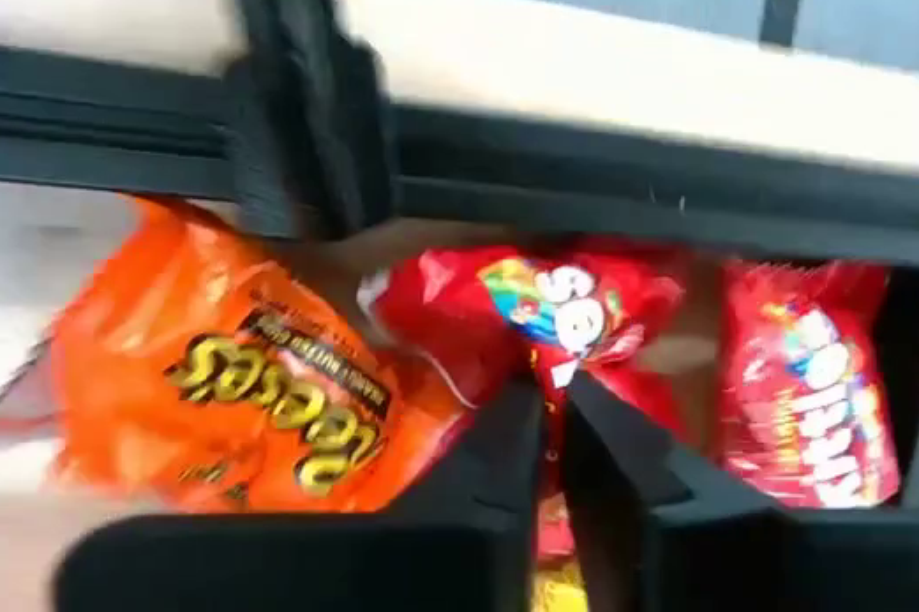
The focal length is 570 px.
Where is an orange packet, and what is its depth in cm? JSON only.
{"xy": [235, 406], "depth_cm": 9.7}
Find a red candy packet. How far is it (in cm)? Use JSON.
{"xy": [803, 411], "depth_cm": 13.0}
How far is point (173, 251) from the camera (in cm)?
9.5
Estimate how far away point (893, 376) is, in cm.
14.4
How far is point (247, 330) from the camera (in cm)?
9.8
